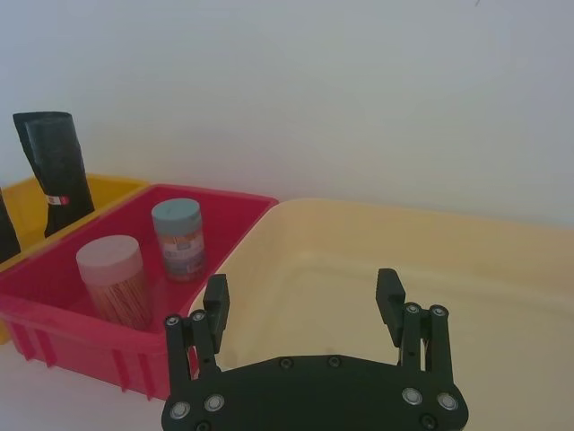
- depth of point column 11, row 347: 309 mm
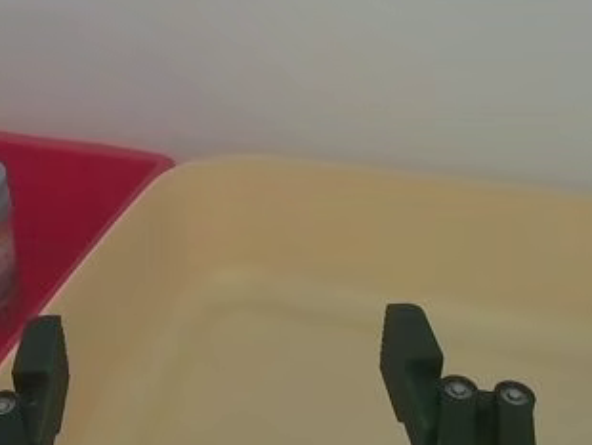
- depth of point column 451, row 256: 397 mm
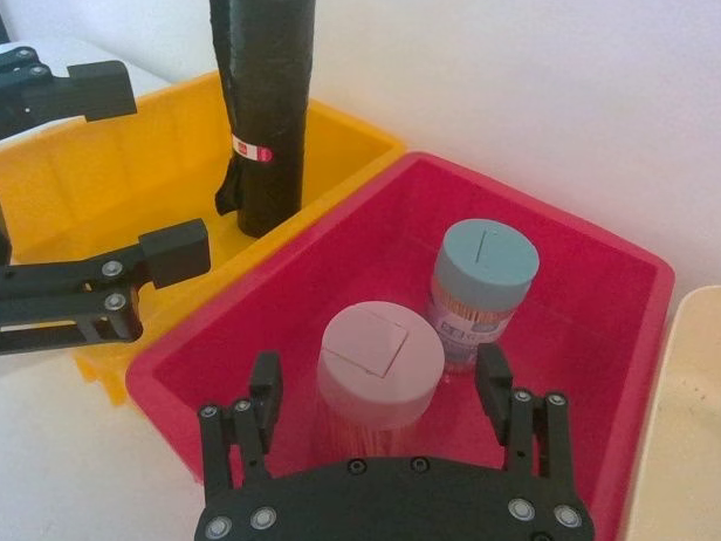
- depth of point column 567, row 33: 261 mm
